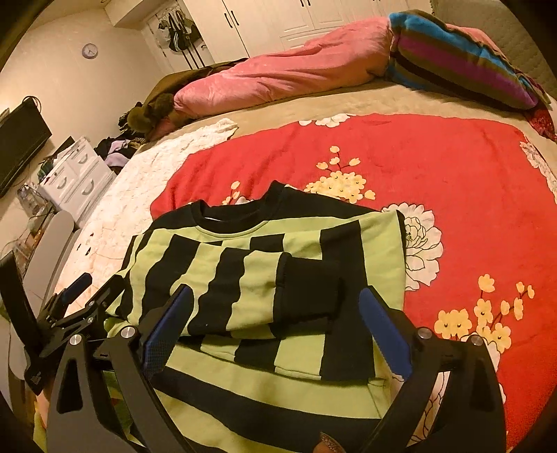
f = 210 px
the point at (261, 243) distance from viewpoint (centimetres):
25
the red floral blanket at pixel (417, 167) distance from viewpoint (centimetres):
25
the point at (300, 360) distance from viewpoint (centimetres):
15
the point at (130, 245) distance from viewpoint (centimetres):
33
